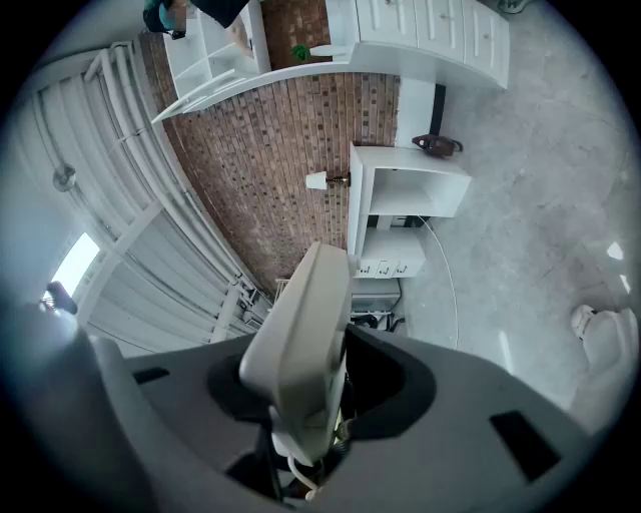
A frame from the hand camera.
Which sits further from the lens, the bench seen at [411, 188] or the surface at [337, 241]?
The farther one is the surface at [337, 241].
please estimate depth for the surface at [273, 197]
1.50 m from the camera.
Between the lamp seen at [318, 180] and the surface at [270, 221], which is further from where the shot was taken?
The surface at [270, 221] is deeper.
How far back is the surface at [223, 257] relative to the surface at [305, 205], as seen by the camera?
That's about 0.39 m.
